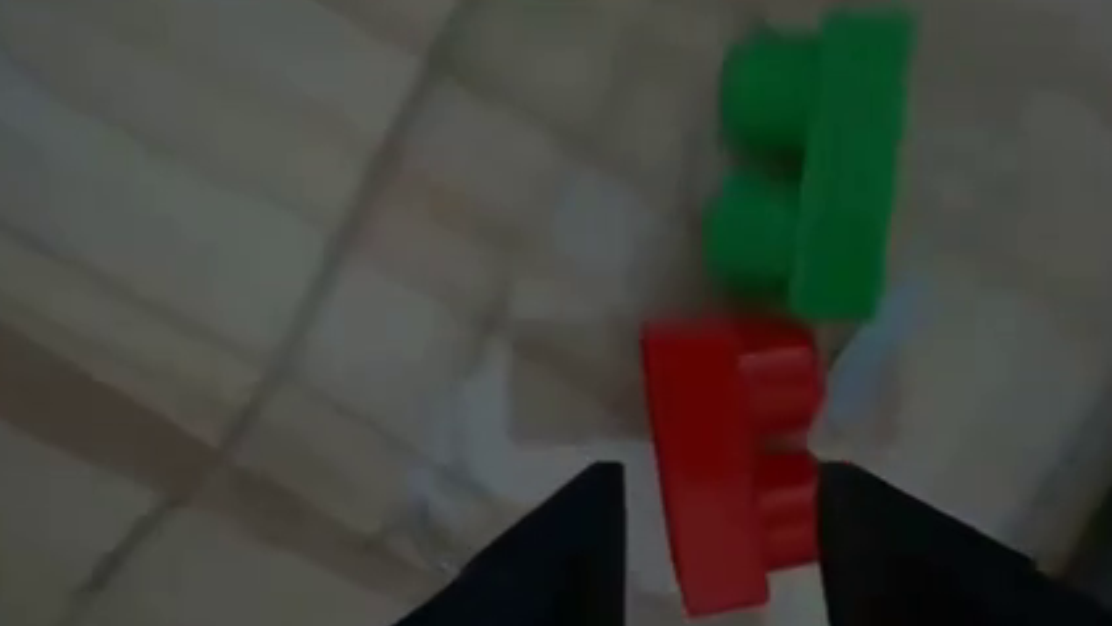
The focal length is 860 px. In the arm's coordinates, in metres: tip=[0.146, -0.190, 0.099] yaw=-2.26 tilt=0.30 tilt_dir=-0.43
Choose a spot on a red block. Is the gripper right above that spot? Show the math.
Red block: at (734, 461)
Where the gripper would land: (723, 419)
Gap right in the picture ≈ 0.003 m
Gap up in the picture ≈ -0.009 m
Picture right, in the arm's axes = (cos(yaw), sin(yaw)) = (cos(-2.26), sin(-2.26)) = (-0.636, -0.772)
Picture up, in the arm's axes = (-sin(yaw), cos(yaw)) = (0.772, -0.636)
Move = gap right × picture right + gap up × picture up = 0.003 × (-0.636, -0.772) + (-0.009) × (0.772, -0.636) = (-0.009, 0.003) m
New position = tip + move = (0.146, -0.190) + (-0.009, 0.003) = (0.137, -0.187) m
Length of the move = √((-0.009)² + 0.003²) = 0.009 m
Lined up (within 0.02 m)? 0.009 < 0.02, so yes
